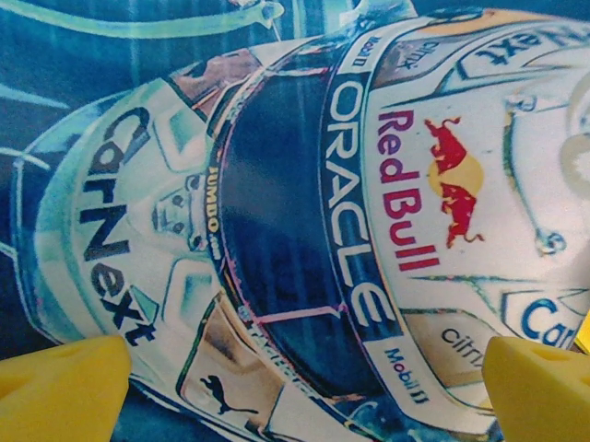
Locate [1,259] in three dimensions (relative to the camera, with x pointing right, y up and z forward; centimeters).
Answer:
(-6.8, -0.9, 8.1)

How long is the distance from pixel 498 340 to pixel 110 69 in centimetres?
12.0

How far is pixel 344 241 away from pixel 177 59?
72mm

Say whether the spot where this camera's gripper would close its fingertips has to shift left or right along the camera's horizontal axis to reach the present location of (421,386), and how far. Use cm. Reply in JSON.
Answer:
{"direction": "right", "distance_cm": 3.7}

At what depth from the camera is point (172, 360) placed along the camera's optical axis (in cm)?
10.2

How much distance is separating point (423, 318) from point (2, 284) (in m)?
0.110

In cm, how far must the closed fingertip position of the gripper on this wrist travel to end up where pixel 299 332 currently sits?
1.6

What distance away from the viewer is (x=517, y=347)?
81 mm

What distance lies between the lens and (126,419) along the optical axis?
0.319 feet

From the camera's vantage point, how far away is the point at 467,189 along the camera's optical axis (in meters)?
0.109

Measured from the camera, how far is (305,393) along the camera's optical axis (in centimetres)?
11.1

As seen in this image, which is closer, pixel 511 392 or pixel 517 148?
pixel 511 392

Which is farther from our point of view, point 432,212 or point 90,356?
point 432,212

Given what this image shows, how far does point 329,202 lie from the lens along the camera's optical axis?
0.356ft

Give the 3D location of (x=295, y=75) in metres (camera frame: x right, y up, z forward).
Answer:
(-0.001, 0.045, 0.112)

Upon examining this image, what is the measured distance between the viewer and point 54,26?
88 millimetres

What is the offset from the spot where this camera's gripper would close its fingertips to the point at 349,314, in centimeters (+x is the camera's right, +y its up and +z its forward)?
(1.4, 0.7, 1.7)

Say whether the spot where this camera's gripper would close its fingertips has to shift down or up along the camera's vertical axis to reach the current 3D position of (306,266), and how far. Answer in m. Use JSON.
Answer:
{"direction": "up", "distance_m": 0.022}

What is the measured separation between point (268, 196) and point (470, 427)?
0.096 metres

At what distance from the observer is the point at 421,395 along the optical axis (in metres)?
0.112

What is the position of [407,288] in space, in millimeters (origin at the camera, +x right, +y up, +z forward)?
(33, -20, 109)

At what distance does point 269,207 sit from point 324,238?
0.019 m

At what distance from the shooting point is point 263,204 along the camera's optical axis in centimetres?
10.7

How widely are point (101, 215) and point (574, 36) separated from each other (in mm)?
151
